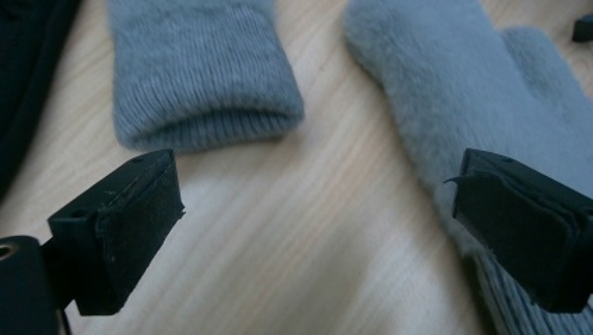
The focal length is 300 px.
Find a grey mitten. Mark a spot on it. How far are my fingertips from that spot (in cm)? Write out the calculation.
Where the fingertips would meet: at (324, 184), depth: about 11.2 cm
Grey mitten: at (206, 94), depth: about 13.0 cm
Forward = object depth - fingertip depth = 13.0 - 11.2 = 1.8 cm
Right of the fingertips: about -4.9 cm
Down from the fingertips: about -3.8 cm
Straight-line distance = sqrt(forward^2 + right^2 + down^2) = sqrt(1.8^2 + (-4.9)^2 + (-3.8)^2) = 6.5 cm
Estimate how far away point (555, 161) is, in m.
0.128
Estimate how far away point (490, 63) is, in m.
0.155
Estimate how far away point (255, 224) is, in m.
0.137
